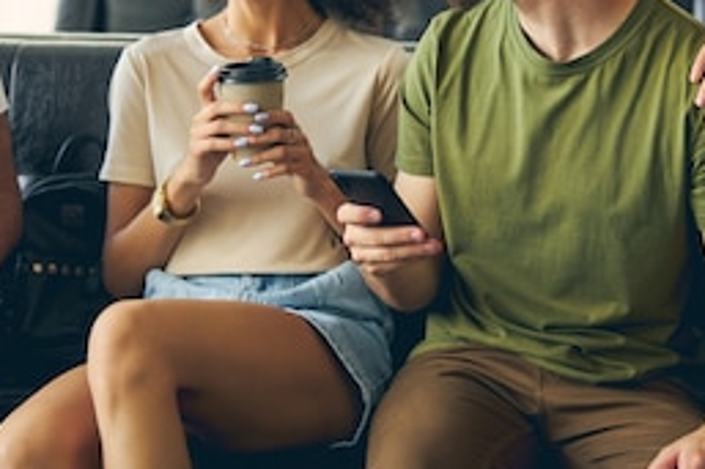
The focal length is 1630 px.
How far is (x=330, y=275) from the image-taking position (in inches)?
79.2

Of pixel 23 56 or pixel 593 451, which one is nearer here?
pixel 593 451

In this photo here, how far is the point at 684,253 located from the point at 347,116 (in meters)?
0.49

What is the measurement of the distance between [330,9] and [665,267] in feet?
2.12

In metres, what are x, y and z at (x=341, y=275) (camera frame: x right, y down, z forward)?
(-0.01, 0.05, 2.01)

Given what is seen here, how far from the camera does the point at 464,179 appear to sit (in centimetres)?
194

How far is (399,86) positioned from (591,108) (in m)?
0.36

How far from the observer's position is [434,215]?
1.98 m

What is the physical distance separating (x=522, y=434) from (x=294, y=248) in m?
0.39

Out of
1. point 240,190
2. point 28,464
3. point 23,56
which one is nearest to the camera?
point 28,464

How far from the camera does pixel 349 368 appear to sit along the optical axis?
6.35 ft

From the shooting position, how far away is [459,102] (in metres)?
1.96

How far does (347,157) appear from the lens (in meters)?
2.12

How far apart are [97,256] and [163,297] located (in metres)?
0.32

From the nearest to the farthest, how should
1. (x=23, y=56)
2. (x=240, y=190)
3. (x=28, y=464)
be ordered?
(x=28, y=464), (x=240, y=190), (x=23, y=56)

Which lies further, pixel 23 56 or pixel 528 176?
pixel 23 56

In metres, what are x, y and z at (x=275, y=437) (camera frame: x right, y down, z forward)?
(-0.09, 0.24, 1.91)

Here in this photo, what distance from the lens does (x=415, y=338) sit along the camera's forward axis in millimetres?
2149

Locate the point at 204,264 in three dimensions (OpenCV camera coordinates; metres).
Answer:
(-0.19, 0.04, 2.08)

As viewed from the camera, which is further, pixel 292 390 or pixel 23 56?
pixel 23 56

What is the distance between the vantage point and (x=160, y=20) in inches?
157

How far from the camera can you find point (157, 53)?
7.15 feet

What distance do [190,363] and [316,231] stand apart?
32cm
